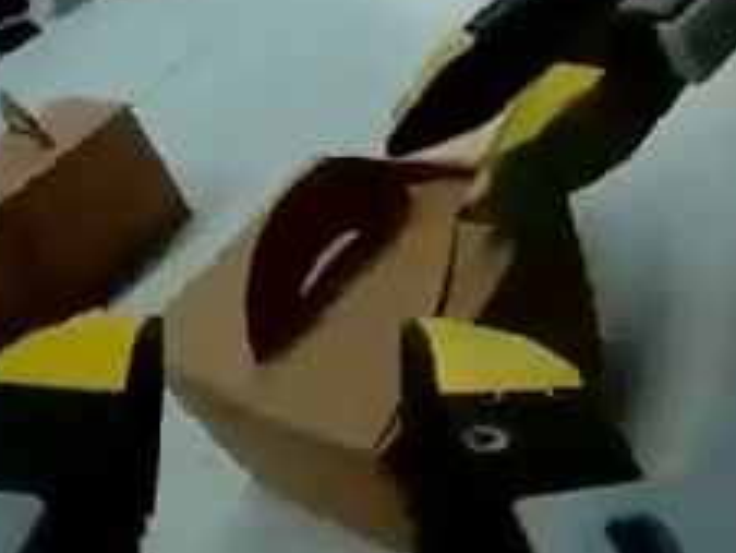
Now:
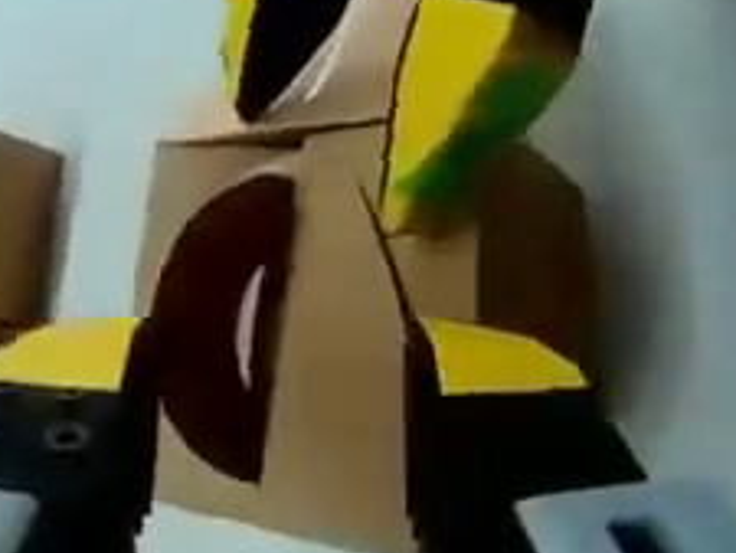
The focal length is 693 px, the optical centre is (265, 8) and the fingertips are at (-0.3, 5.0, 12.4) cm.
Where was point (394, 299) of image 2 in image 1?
[438, 290]
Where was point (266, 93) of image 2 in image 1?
[415, 144]
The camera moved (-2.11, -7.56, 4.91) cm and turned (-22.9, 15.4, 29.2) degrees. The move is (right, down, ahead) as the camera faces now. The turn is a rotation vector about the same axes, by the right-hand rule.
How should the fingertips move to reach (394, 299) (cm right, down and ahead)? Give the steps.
Match in image 1: (438, 290)
Lens distortion: significant, but it mostly cancels in the depth
Without the rotation = (438, 290) rotated by (22.9, -15.4, -29.2) degrees = (287, -59)
Disparity in y = -59 − 299 = -358 px
Pixels from centre = -59 − 8 = -67 px
Depth = (focal length × move down − pixels from centre × move ahead) / disparity = (693 × (-7.56) − (-67) × 4.91) / (-358) = (-5239.08 − (-328.97)) / (-358) = -4910.11 / (-358) = 13.7 cm
Right of the camera ≈ 2.7 cm
Down from the camera ≈ 6.2 cm
Offset = (right, down, depth) − fingertips = (2.7, 6.2, 13.7) − (-0.3, 5.0, 12.4) = (3.0, 1.2, 1.3) cm
Is that point where the fingertips would close? maybe
